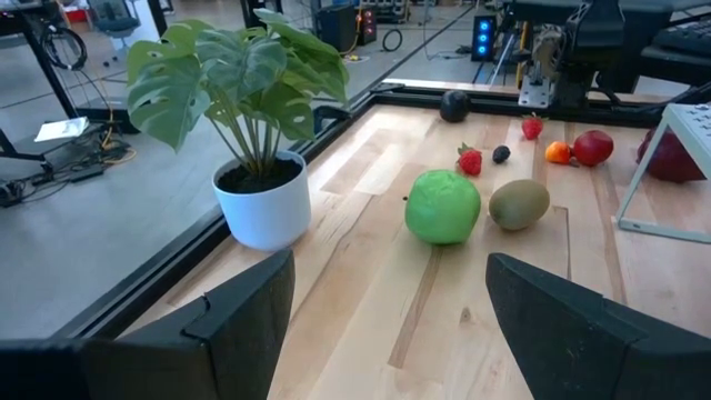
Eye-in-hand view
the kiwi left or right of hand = Right.
